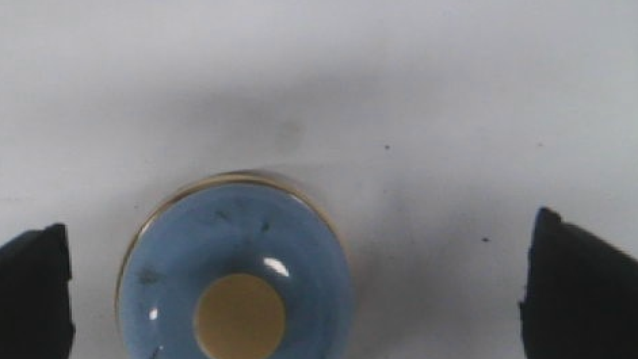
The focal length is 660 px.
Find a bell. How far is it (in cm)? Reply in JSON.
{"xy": [236, 320], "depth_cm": 14.9}
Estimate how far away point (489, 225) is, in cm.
20.0
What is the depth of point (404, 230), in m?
0.197
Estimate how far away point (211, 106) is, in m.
0.195
